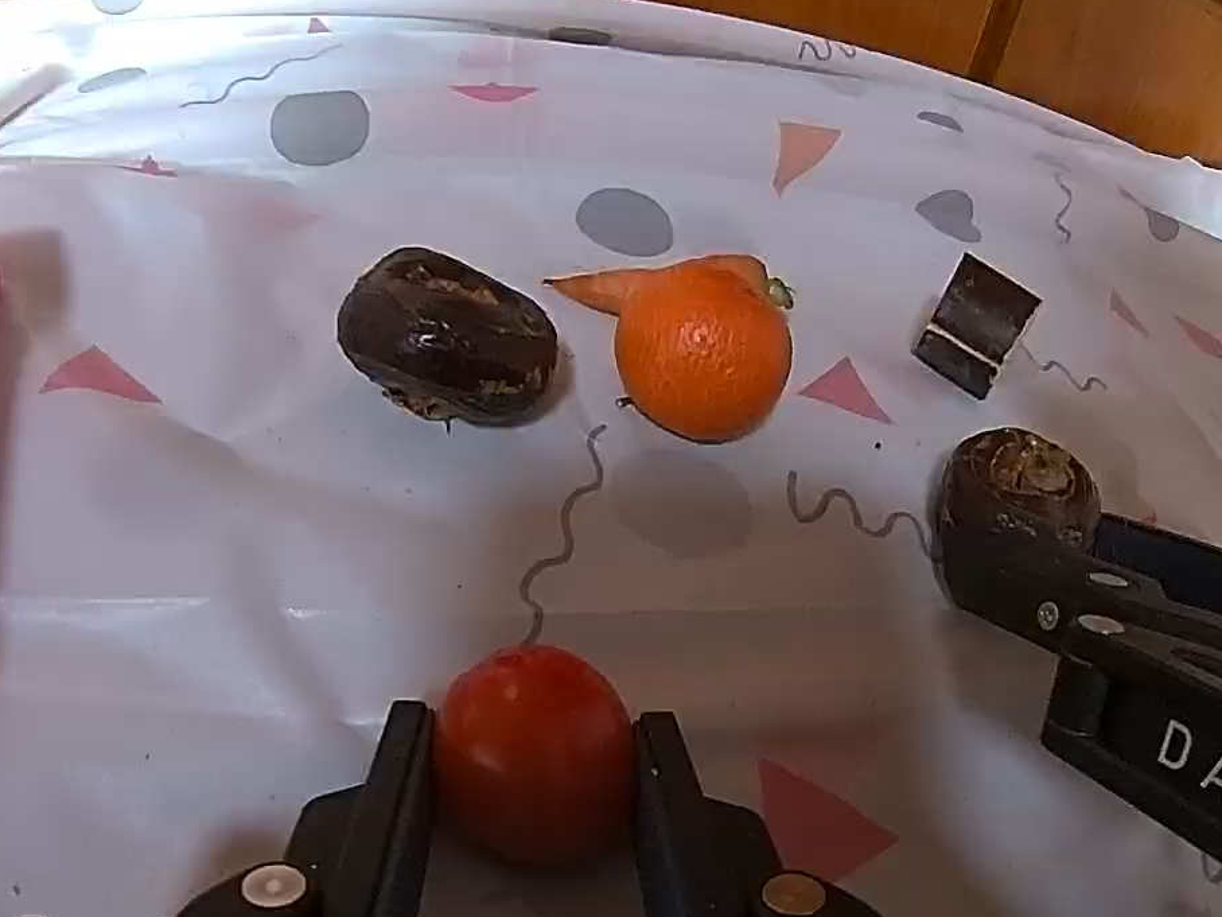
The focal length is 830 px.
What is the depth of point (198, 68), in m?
0.29
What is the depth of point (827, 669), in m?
0.14
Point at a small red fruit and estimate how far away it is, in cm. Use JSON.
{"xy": [536, 757], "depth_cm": 10.4}
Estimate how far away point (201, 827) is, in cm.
10.5
